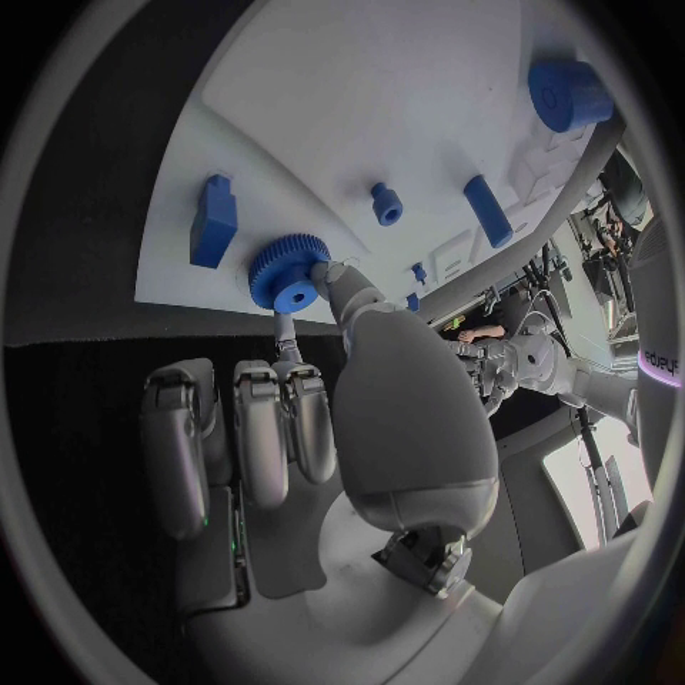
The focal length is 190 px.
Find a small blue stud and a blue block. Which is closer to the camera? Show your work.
Small blue stud: at (387, 204), depth ≈ 7.5 cm
Blue block: at (214, 221), depth ≈ 5.2 cm
Depths: 5.2 < 7.5
Closer: blue block
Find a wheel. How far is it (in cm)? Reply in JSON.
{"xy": [290, 270], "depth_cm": 11.9}
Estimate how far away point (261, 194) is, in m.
0.076
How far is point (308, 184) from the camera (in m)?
0.068
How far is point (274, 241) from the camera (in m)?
0.106
